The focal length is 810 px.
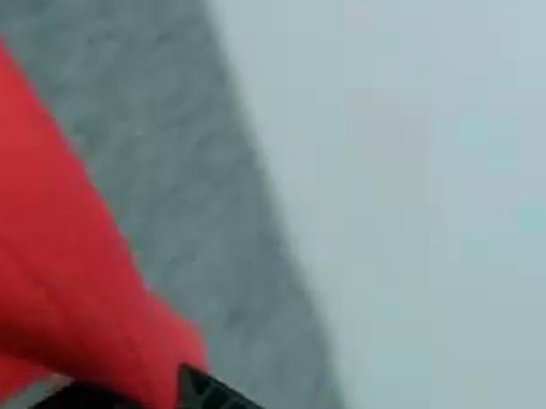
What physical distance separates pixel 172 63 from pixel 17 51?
7.8cm

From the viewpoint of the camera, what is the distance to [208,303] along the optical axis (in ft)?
1.184

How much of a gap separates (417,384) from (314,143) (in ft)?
0.451

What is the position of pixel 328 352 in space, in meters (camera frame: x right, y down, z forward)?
(0.030, 0.078, 0.430)

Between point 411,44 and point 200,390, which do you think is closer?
point 200,390

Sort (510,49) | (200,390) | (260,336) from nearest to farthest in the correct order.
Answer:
1. (200,390)
2. (510,49)
3. (260,336)

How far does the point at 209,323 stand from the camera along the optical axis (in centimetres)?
36.1

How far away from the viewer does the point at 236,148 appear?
1.257ft

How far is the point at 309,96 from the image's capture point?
395mm

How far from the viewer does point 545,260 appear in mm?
361

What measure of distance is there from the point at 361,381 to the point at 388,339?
0.032m

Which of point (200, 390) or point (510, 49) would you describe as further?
point (510, 49)

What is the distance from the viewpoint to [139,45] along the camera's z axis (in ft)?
1.108

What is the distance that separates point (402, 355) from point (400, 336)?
0.012 meters

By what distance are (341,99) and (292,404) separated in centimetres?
15.2

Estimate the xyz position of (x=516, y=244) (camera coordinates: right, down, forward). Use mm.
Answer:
(106, 18, 365)

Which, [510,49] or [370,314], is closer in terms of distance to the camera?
[510,49]

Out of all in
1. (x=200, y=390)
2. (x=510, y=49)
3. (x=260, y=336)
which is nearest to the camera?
(x=200, y=390)

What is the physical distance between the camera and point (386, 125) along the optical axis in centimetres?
37.9

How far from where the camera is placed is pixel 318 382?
0.421 m

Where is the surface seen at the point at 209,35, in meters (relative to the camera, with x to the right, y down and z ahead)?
(-0.029, -0.077, 0.372)

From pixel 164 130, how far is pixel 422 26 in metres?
0.118

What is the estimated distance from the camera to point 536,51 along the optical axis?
13.02 inches
